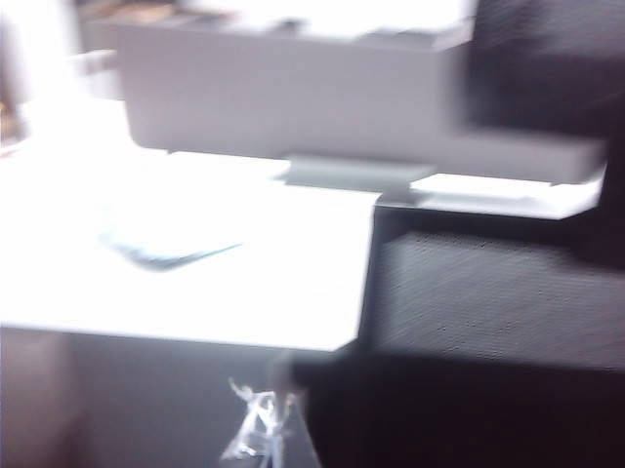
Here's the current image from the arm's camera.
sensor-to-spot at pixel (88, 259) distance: 28.6 inches
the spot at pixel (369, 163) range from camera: 48.9 inches
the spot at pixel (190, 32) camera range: 45.7 inches
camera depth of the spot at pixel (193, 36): 45.9 inches
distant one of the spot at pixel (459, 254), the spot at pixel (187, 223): The spot at pixel (187, 223)
